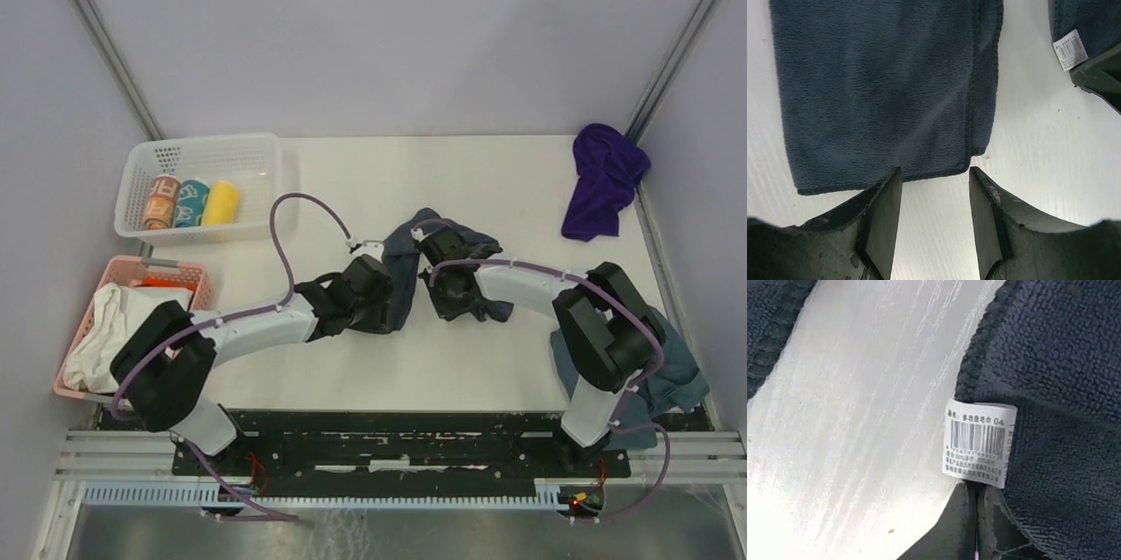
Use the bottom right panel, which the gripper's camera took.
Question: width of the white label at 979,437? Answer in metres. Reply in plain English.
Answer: Edge to edge, the white label at 979,437 spans 0.019 metres.

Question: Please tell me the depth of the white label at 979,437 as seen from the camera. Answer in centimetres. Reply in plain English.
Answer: The distance between the lens and the white label at 979,437 is 13.6 centimetres.

